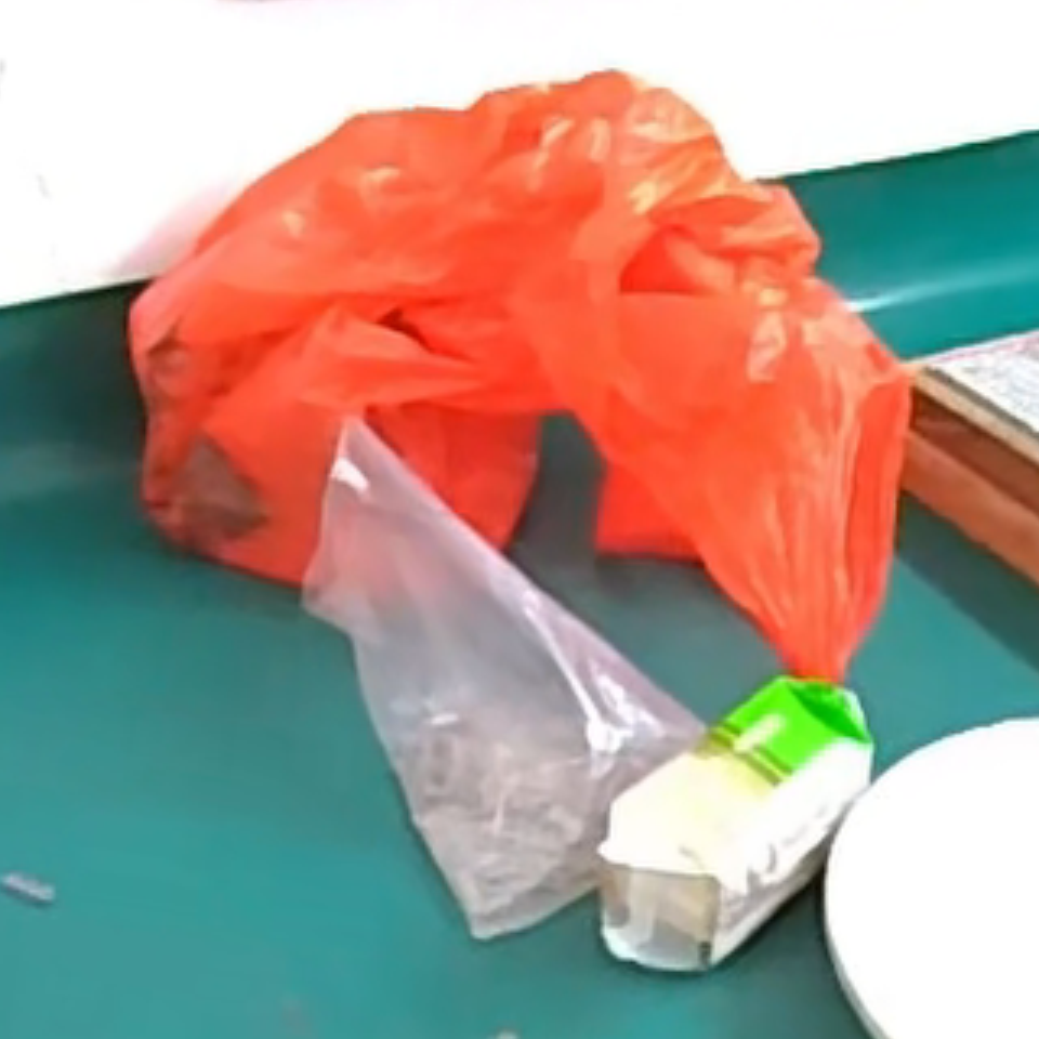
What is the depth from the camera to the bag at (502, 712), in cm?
73.4
